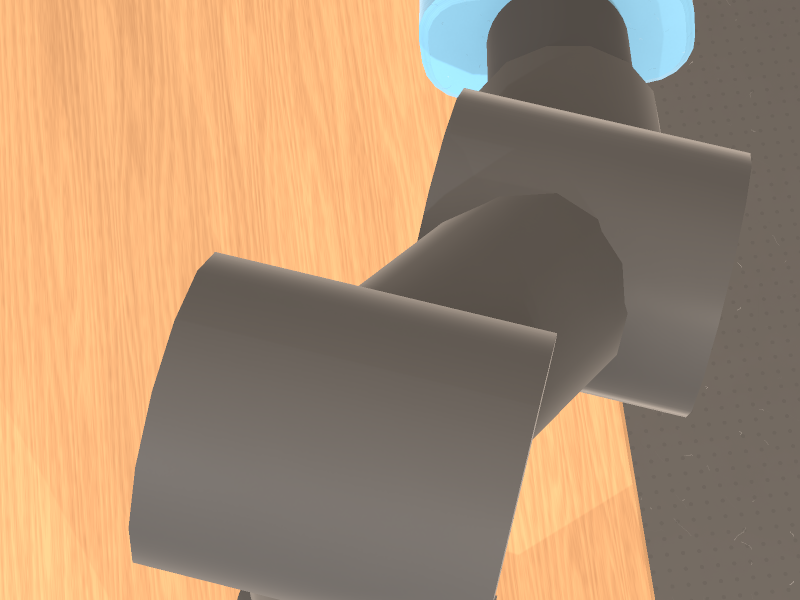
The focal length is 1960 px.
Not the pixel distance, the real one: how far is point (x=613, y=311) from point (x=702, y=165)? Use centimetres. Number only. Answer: 5.5
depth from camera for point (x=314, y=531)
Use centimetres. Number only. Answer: 46.9
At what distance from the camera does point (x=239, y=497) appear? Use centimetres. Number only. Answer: 46.8
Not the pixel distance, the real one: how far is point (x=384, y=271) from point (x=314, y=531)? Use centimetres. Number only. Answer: 9.6
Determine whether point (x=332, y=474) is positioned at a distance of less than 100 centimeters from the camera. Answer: yep
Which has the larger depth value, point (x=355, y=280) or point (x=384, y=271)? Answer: point (x=355, y=280)
